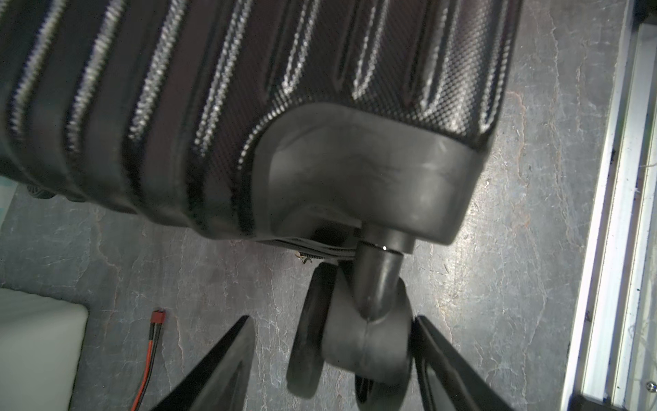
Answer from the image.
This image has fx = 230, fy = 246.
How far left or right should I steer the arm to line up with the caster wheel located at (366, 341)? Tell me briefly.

12mm right, roughly.

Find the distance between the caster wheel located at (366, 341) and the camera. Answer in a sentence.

The camera is 75mm from the caster wheel located at (366, 341).

